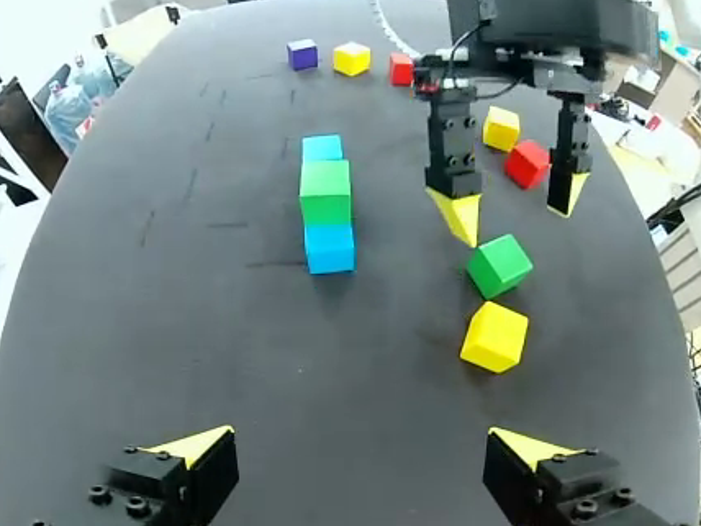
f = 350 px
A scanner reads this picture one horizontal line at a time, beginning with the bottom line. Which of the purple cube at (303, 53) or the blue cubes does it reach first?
The blue cubes.
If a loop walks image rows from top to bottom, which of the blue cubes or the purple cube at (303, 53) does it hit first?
The purple cube.
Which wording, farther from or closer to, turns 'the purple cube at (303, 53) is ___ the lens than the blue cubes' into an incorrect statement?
Closer to.
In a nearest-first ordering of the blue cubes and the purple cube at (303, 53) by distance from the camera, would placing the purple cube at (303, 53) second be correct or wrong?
Correct.
